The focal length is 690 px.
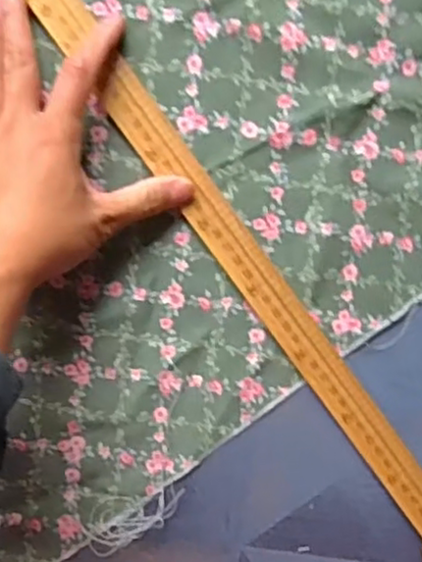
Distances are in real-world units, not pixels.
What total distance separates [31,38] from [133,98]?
2.54 inches

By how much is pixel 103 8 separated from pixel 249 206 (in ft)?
0.46

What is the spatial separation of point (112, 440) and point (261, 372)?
10.4 centimetres

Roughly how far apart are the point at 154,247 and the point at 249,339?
81 mm

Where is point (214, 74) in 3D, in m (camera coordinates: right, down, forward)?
(0.002, -0.119, 0.418)

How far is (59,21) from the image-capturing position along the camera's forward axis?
406 millimetres

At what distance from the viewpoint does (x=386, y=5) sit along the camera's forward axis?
1.373 feet

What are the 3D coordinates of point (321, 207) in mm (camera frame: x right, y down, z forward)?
(66, -43, 421)

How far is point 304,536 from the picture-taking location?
437 millimetres

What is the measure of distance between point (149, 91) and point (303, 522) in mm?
284

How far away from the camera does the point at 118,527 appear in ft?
1.39

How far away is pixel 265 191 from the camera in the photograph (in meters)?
0.42

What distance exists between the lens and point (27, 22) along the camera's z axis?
15.75 inches

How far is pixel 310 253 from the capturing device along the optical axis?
42.3 cm

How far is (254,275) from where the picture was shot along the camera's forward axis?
419 millimetres

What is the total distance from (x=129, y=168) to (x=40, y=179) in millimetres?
67

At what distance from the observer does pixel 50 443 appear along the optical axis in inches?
16.73

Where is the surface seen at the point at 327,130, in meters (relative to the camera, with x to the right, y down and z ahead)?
(0.068, -0.087, 0.419)
